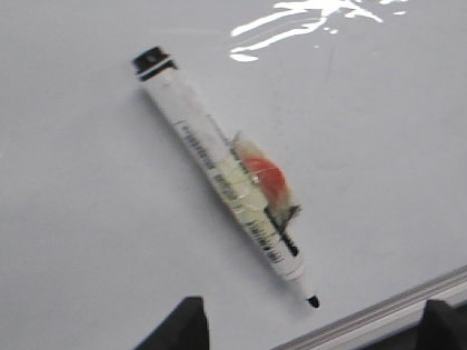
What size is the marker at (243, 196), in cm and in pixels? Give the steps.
Real size ≈ 13.7 cm
Edge pixels: (143, 52), (319, 304)
Size in pixels = √((319 − 143)² + (304 − 52)²) = 307 px
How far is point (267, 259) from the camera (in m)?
0.248
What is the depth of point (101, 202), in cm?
24.6
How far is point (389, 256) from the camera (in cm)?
28.3
